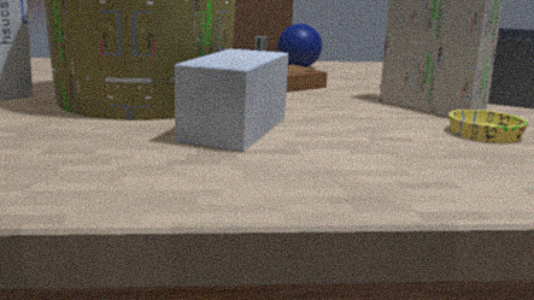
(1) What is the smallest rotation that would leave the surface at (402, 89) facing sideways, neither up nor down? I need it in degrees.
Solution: 0
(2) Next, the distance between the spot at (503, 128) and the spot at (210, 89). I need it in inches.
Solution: 8.1
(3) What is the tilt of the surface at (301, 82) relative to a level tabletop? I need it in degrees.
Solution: 90
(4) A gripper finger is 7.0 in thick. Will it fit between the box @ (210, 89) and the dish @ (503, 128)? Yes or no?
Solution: no
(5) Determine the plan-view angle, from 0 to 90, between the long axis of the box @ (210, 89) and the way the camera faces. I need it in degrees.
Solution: 17
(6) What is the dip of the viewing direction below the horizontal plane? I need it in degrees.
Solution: 18
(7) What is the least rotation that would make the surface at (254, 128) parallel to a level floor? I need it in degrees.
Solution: 90
